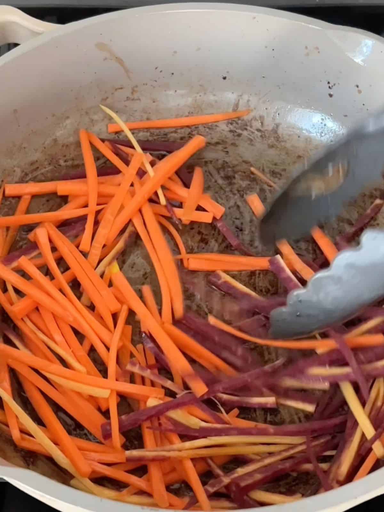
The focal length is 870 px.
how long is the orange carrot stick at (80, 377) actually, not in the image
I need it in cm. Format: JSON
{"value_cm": 7.9}

